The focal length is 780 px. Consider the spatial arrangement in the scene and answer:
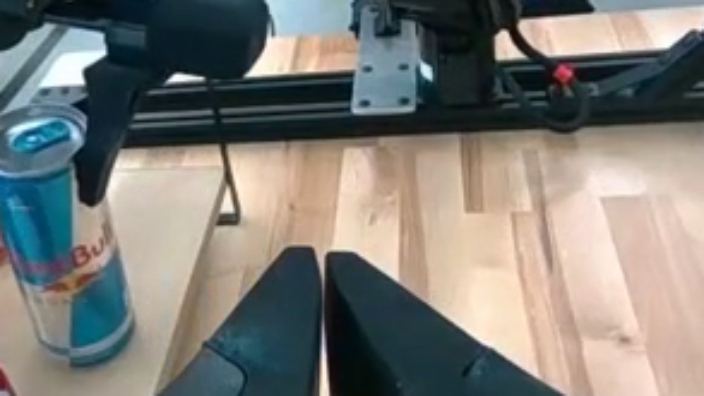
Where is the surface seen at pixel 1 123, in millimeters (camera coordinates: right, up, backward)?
(-161, 34, -338)

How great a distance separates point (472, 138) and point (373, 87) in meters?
0.090

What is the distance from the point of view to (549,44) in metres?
0.704

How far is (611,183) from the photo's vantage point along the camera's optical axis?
55.3 centimetres

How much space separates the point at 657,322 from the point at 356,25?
40.2cm

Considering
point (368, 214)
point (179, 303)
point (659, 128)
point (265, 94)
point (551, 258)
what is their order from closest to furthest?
1. point (179, 303)
2. point (551, 258)
3. point (368, 214)
4. point (659, 128)
5. point (265, 94)

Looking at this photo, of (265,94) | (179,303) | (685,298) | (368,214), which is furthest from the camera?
(265,94)

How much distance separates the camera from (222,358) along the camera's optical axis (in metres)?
0.072

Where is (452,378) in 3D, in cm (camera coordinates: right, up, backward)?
(0.8, -1.6, -7.1)

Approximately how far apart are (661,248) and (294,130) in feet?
0.910

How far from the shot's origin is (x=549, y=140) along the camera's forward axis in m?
0.599

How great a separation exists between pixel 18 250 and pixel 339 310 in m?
0.298

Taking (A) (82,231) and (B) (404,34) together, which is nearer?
(A) (82,231)

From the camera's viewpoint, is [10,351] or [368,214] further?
[368,214]

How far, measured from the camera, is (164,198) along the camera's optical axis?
51.0 centimetres

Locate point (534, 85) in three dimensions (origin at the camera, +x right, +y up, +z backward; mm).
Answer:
(142, 90, -636)

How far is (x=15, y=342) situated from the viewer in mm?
418

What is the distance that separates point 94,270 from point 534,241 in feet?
0.920

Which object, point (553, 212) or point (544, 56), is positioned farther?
point (544, 56)

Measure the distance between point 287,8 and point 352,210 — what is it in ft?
7.837

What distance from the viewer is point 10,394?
0.853 feet

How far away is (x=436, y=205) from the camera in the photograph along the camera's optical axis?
550 mm

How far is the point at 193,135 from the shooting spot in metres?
0.630
